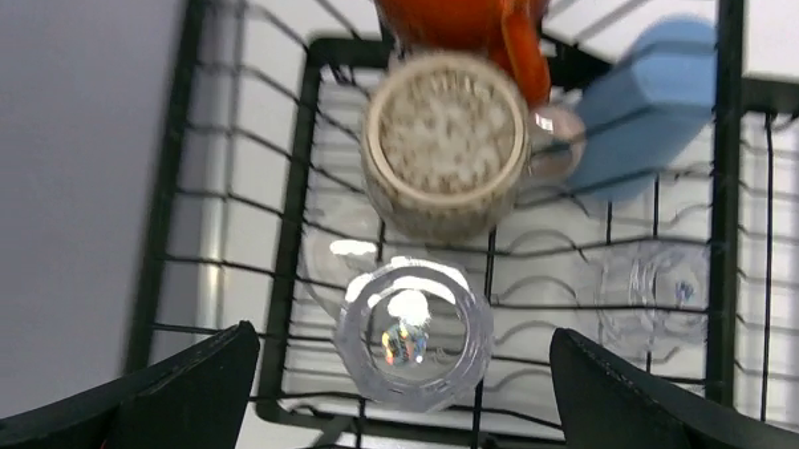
1. Say how far the tool tip is from the orange mug.
A. 12.7 centimetres
B. 19.7 centimetres
A.
2. From the tips of the fingers, how far forward along the approach axis is the blue tumbler?
A. 17.7 centimetres
B. 8.2 centimetres
A.
3. Would moving the gripper 13 centimetres in its pointing direction leave it still before the speckled cup?
A. Yes
B. No
B.
4. How far do the fingertips need to slide left or right to match up with the blue tumbler?
A. left 12.7 centimetres
B. right 12.7 centimetres
B.
5. Work out how far left or right the speckled cup is from the claw.
right 1.4 centimetres
6. The dish rack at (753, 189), left of the hand or right of it?
A. right
B. left
A.
7. From the fingertips, how far forward (along the gripper axis) is the dish rack?
A. 24.3 centimetres
B. 42.1 centimetres
A.
